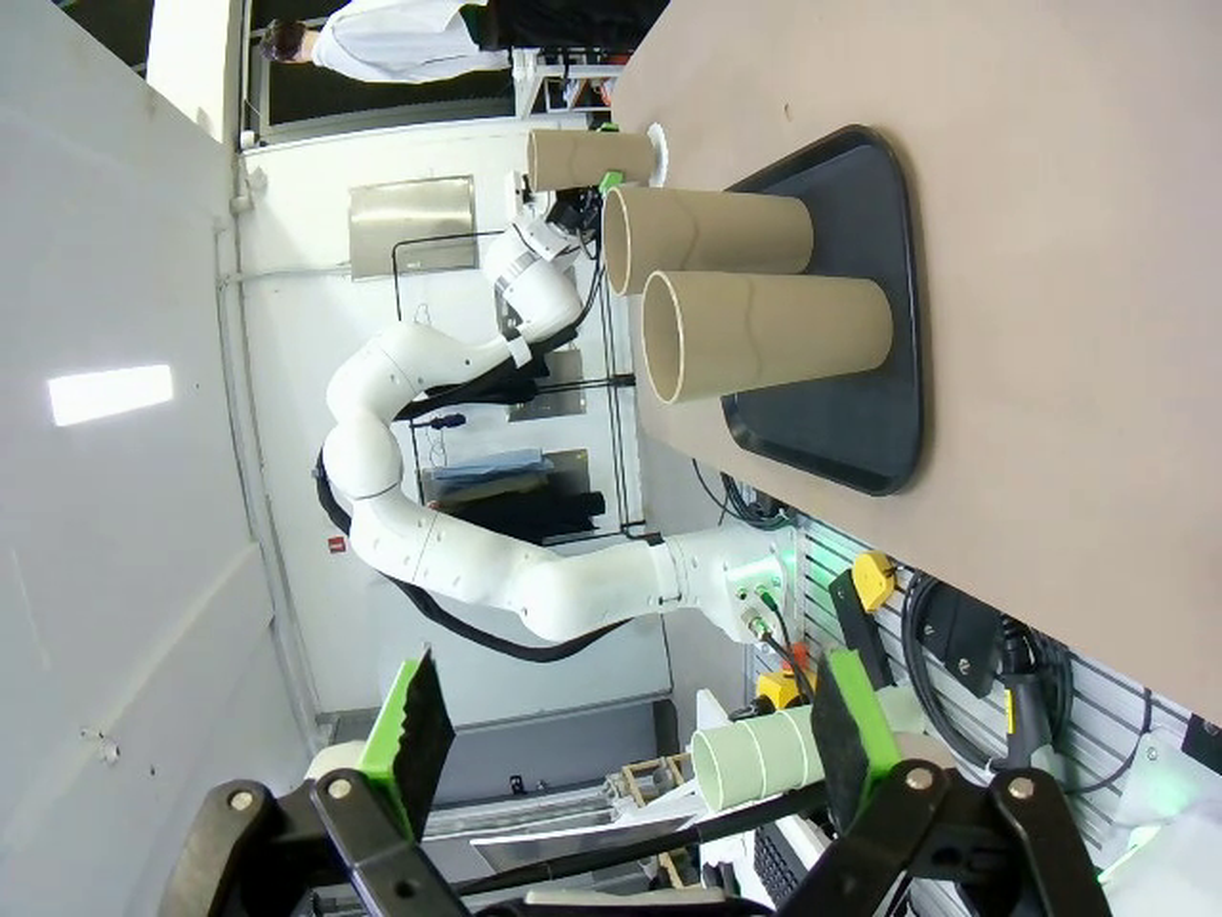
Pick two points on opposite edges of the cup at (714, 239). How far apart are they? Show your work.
Real size ≈ 17.0 cm
Opposite edges: (604, 239), (812, 239)
Size in pixels = 812 − 604 = 208 px
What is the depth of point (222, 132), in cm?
351.1
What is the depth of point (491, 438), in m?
4.147
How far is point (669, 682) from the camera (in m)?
4.633
